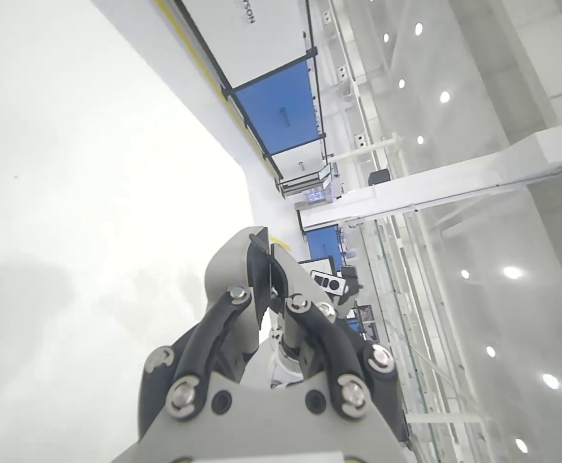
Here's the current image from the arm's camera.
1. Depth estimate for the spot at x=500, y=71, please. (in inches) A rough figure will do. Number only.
132
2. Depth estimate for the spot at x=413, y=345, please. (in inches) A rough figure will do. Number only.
204
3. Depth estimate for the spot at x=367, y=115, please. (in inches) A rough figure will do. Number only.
235
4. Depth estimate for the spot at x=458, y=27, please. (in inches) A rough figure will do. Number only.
148
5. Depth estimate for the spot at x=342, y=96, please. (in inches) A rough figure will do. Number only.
234
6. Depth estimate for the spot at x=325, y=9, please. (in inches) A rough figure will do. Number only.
233
